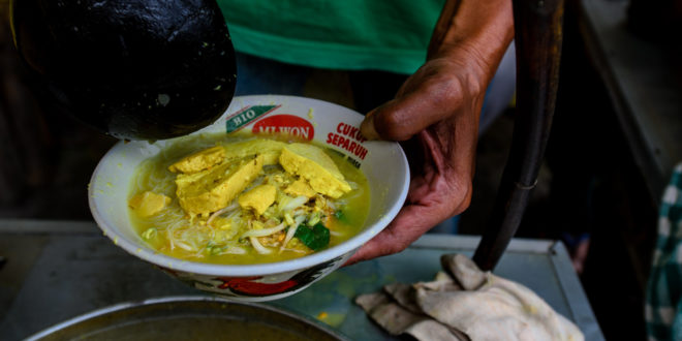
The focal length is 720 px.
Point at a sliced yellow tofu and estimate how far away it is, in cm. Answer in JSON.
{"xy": [216, 185], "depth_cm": 38.9}
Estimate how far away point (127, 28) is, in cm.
31.4
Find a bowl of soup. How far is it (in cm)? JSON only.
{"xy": [252, 197], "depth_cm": 38.2}
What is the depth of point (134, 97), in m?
0.330
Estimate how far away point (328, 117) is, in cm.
45.1
